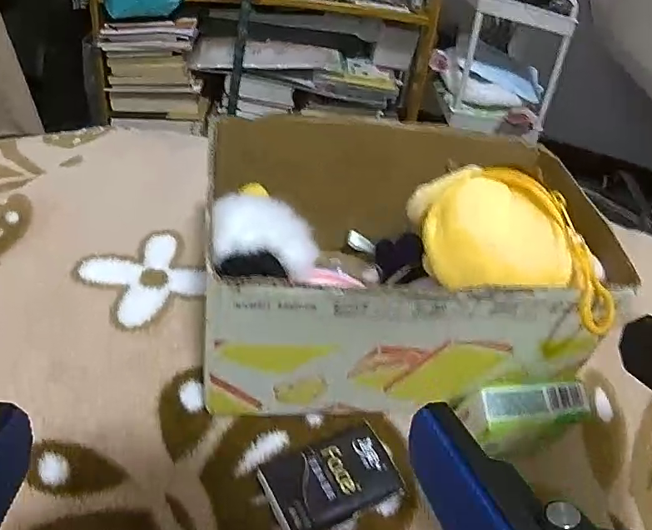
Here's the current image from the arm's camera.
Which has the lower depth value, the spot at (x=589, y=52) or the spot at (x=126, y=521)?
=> The spot at (x=126, y=521) sits closer.
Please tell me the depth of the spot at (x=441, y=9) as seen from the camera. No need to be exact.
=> Around 38 inches.
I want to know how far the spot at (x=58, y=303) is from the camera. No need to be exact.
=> 12 inches from the camera.
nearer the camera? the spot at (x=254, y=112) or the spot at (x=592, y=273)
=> The spot at (x=592, y=273) is closest.
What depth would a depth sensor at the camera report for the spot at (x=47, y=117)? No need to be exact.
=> Roughly 41 inches from the viewpoint.
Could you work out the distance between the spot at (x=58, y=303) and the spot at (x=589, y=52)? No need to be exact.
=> Around 57 inches, point to point.
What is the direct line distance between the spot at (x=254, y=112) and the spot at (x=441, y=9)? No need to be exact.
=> Approximately 19 inches.
